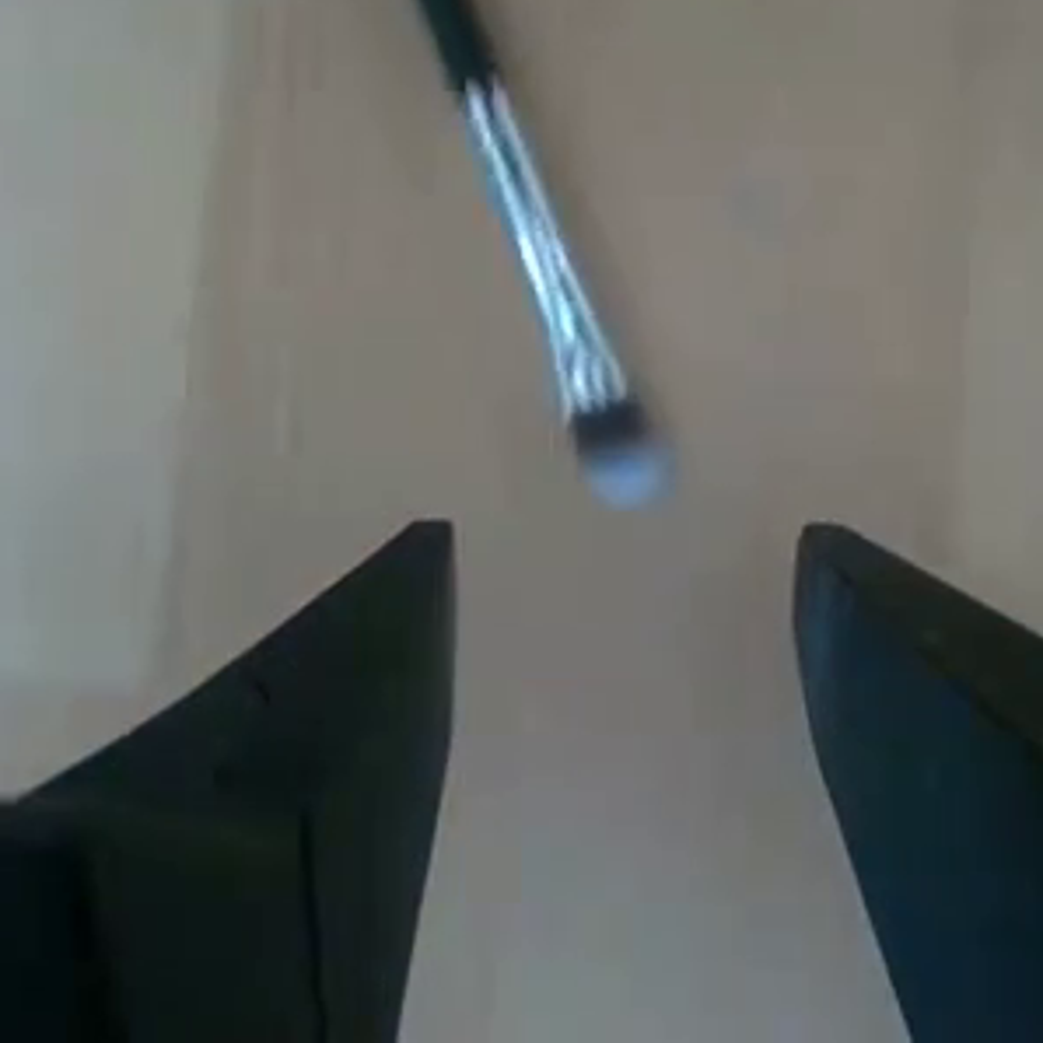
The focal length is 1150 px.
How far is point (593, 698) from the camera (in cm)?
12.8
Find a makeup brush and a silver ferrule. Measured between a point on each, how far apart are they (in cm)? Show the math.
Makeup brush: pixel (617, 446), depth ≈ 13.0 cm
Silver ferrule: pixel (586, 372), depth ≈ 13.1 cm
Gap across the image ≈ 0.9 cm
Depth gap = 13.1 - 13.0 = 0.1 cm
Distance = √(gap across the image² + depth gap²) = √(0.9² + 0.1²) = 0.9 cm
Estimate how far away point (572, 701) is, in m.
0.128
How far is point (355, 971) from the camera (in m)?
0.073
